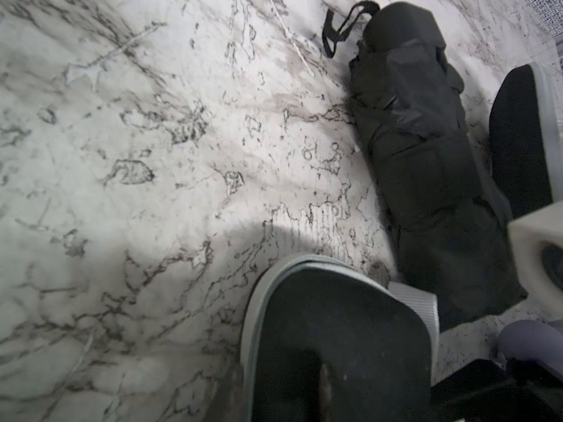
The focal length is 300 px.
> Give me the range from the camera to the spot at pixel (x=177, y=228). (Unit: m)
0.098 m
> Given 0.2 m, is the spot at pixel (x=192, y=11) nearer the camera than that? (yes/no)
Yes
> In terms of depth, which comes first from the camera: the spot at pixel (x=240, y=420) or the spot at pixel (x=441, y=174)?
The spot at pixel (x=240, y=420)
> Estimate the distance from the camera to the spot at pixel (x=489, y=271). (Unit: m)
0.138 m
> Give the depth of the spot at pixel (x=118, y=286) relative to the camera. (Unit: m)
0.085 m
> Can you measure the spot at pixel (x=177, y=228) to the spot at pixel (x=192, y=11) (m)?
0.082 m
